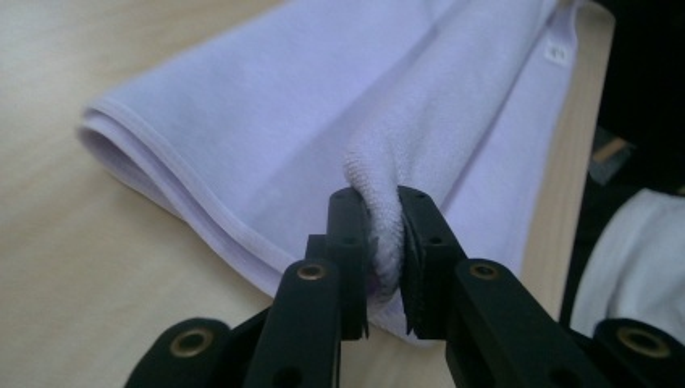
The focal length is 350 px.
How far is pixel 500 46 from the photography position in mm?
221

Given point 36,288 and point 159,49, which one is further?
point 159,49

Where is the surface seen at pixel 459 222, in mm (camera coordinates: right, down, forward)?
(57, 14, 172)

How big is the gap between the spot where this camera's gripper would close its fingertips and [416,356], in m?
0.064

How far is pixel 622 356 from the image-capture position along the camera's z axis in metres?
0.052

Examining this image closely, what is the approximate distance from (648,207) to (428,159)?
255 millimetres

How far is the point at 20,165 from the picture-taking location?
5.67 inches

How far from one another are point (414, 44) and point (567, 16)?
183 millimetres

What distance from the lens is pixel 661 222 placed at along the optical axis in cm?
27.5

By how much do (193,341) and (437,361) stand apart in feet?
0.360

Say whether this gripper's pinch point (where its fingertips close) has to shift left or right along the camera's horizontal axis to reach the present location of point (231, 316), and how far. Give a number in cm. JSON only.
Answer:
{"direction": "left", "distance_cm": 5.1}

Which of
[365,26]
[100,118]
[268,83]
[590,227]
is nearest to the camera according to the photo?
[100,118]

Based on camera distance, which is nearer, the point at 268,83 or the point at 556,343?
the point at 556,343

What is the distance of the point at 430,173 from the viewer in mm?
155

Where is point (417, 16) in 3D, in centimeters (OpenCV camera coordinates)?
(5.6, -13.3, 26.2)

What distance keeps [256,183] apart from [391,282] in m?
0.077

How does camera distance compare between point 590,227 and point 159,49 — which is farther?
point 590,227

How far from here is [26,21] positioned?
0.619 feet

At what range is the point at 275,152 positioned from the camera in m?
0.163

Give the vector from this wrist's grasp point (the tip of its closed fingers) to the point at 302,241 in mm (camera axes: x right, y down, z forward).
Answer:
(-25, 11, 23)

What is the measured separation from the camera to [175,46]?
8.08 inches

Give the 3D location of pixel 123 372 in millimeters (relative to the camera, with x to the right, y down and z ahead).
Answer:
(-72, 58, 114)

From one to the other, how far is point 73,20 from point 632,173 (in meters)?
0.578

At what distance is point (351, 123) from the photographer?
18.7cm

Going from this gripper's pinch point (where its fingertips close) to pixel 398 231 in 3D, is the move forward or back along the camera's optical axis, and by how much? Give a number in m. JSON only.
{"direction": "back", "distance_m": 0.021}

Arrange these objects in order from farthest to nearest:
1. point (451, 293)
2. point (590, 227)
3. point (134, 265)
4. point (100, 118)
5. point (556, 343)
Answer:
point (590, 227), point (134, 265), point (100, 118), point (451, 293), point (556, 343)

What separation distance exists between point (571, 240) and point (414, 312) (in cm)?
15.5
